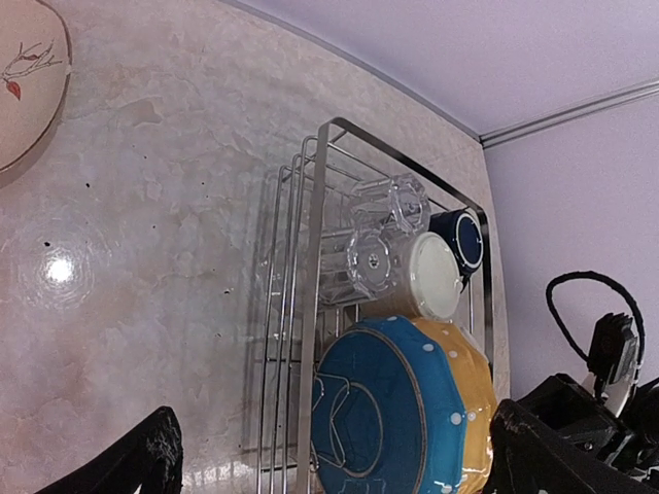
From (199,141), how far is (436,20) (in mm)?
407

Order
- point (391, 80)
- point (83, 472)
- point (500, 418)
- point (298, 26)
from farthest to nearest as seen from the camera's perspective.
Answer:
point (391, 80) → point (298, 26) → point (500, 418) → point (83, 472)

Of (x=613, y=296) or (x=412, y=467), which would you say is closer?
(x=412, y=467)

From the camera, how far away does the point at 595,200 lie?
681 millimetres

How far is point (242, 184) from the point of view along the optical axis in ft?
1.176

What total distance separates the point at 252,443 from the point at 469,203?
1.286 ft

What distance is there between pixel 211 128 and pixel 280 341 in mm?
227

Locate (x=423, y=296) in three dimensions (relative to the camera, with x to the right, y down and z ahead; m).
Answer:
(0.092, 0.048, 0.349)

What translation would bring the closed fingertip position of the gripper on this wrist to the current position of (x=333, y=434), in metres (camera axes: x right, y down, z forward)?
(0.001, 0.112, 0.195)

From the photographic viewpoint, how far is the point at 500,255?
2.823ft

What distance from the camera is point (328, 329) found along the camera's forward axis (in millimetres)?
402

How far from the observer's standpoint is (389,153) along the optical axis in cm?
36.3

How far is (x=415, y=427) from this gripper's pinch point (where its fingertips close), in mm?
144

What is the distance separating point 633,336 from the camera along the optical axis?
0.685 feet

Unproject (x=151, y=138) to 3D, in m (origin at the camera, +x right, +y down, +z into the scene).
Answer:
(-0.165, -0.101, 0.298)

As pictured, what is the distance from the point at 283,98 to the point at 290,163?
8.7cm

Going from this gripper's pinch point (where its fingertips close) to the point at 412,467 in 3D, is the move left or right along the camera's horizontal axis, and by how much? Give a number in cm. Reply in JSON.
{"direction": "right", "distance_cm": 5.2}

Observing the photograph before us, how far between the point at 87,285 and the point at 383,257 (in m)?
0.249

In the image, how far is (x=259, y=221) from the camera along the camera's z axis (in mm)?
366

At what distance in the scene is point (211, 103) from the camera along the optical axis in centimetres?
34.7

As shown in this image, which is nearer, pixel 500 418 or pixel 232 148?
pixel 500 418

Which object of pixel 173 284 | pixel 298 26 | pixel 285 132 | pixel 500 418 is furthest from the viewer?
pixel 298 26

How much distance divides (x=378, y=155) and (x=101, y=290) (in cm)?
41.0

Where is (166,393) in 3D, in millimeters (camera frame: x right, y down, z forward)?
(-138, 123, 268)

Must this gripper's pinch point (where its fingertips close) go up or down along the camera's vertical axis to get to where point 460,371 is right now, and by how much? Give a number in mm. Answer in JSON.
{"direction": "down", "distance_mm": 41}

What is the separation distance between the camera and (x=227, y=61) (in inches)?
14.49

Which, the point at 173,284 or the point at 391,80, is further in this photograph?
the point at 391,80
